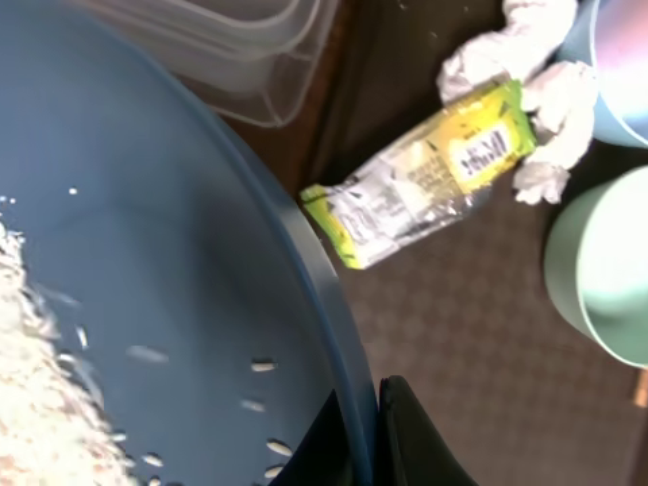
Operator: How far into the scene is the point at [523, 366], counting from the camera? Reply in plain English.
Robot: About 27.7 centimetres.
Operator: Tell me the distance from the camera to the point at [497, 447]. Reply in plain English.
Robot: Close to 27.7 centimetres.
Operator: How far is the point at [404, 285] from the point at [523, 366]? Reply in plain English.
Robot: Just about 10.1 centimetres.
